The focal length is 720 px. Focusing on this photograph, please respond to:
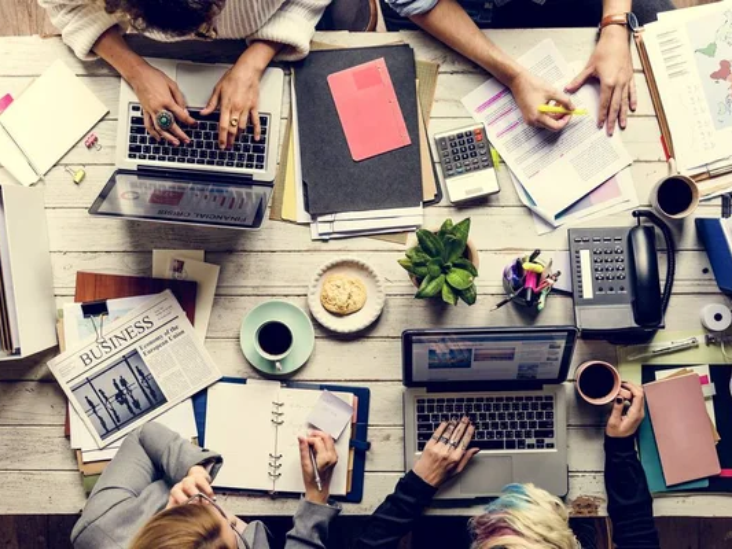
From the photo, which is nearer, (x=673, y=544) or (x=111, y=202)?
(x=111, y=202)

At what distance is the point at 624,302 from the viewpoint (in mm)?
1513

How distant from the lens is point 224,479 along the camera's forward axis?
1517 millimetres

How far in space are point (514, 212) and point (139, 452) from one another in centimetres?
95

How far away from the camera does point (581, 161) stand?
1571 millimetres

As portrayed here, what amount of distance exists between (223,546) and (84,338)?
1.81ft

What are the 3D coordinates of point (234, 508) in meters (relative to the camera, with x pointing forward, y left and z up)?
(1.52, 0.28, -0.50)

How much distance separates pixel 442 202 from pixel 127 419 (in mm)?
825

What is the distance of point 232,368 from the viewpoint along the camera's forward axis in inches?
60.9

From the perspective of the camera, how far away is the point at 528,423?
1527 mm

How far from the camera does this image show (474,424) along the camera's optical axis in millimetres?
1528

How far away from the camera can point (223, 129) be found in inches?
58.9

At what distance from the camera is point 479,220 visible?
157cm

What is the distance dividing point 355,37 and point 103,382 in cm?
93

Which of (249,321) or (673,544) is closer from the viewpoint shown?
(249,321)

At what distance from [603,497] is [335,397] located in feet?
1.99

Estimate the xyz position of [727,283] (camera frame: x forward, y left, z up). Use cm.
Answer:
(152, -76, -2)

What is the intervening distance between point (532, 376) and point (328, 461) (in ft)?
1.49

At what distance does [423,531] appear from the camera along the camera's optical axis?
1.85 metres

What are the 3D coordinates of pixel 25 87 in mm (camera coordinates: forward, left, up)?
(1560, 744, 410)
